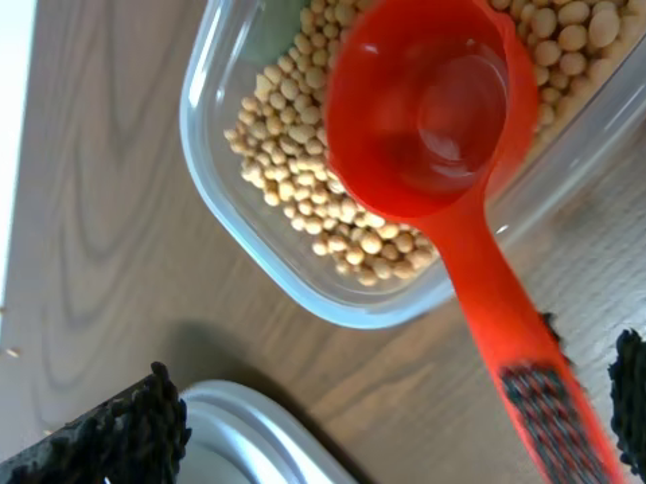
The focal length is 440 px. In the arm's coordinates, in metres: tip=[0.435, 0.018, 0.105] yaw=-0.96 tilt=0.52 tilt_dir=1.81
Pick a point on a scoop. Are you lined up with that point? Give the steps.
Scoop: pixel (432, 102)
Going straight down, the gripper lands at: (505, 263)
Gap right in the picture ≈ -0.017 m
Gap up in the picture ≈ 0.065 m
Picture right, in the arm's axes = (cos(yaw), sin(yaw)) = (cos(-0.96), sin(-0.96)) = (0.574, -0.819)
Picture up, in the arm's axes = (-sin(yaw), cos(yaw)) = (0.819, 0.574)
Move = gap right · picture right + gap up · picture up = -0.017 · (0.574, -0.819) + 0.065 · (0.819, 0.574) = (0.043, 0.051) m
New position = tip + move = (0.435, 0.018) + (0.043, 0.051) = (0.478, 0.069) m
Length of the move = √(0.043² + 0.051²) = 0.067 m
Lined up (within 0.02 m)? 0.067 ≥ 0.02, so no
